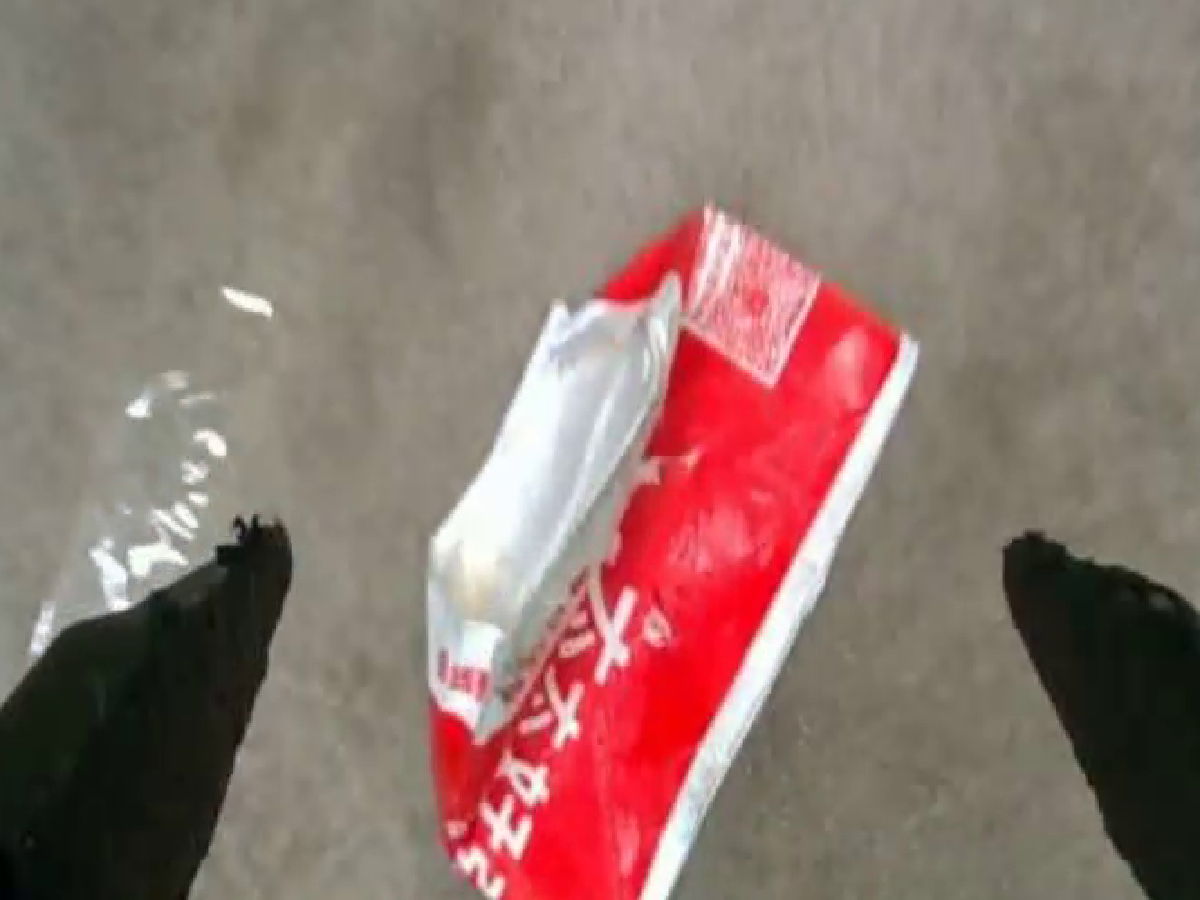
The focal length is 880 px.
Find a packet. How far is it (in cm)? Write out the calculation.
Pixel: (652, 630)
Edges: (445, 522), (775, 679)
Size in the image = sqrt((775 - 445)^2 + (679 - 522)^2) = 365 px
Actual size: about 9.8 cm
Distance from the camera = focal length * actual size / size in the image = 880 * 9.8 / 365 = 23.6 cm
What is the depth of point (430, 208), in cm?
27.2
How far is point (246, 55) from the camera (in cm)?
28.5
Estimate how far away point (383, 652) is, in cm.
26.7
